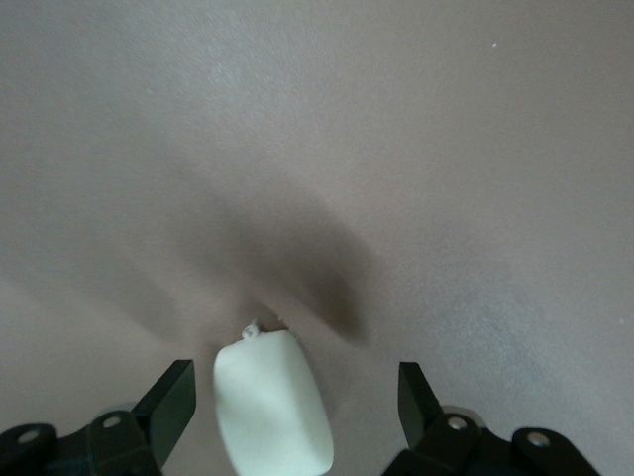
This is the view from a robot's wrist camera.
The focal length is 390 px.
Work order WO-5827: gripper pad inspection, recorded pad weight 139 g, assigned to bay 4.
Estimate depth: the point at (538, 229). Report lengths in inches. Digits only.

6.5

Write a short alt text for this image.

Pale rounded object between black gripper fingers

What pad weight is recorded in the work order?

139 g

please estimate depth for the point at (80, 308)
Report lengths in inches. Digits only.

6.6

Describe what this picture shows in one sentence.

A smooth, pale, rounded object with a small knob at one end lies on a plain greyish surface between the two black fingers of a gripper.

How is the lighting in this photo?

Dim, with soft shadows

does the point located at (272, 406) sit closer to the lens than the point at (57, 336) does
Write 1 for yes and 0 for no.

1

Would you say the point at (441, 356) lies more than 20in from where the camera is? Write 1 for yes and 0 for no.

0

